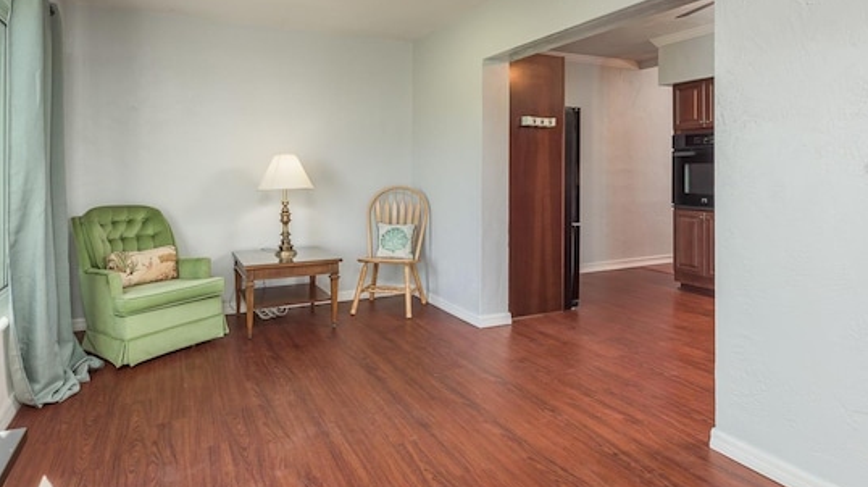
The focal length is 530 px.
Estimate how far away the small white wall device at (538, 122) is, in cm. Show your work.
Edge pixels: (519, 121), (556, 123)
True span ≈ 30.5 cm
Span in pixels = √((556 - 519)² + (123 - 121)²) = 37 px
Distance = focal length × true span / span in pixels = 530 × 30.5 / 37 = 436.9 cm
